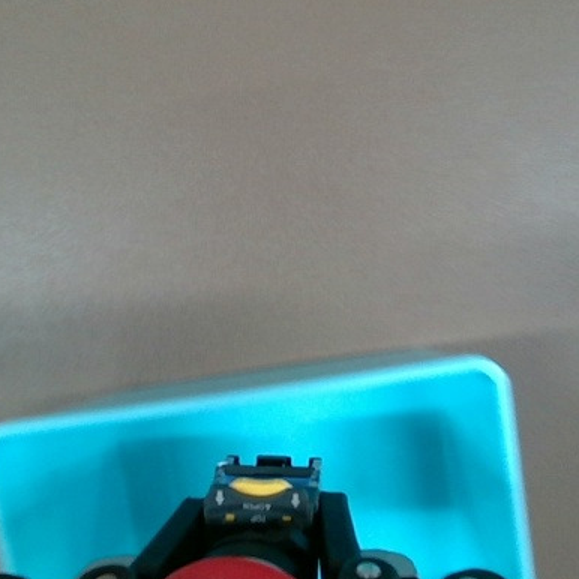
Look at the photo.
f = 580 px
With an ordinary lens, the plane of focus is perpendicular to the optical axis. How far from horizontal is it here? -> 5 deg.
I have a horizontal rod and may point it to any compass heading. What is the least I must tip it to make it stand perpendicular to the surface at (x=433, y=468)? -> 86 deg.
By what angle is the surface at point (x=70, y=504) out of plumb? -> 6 deg.
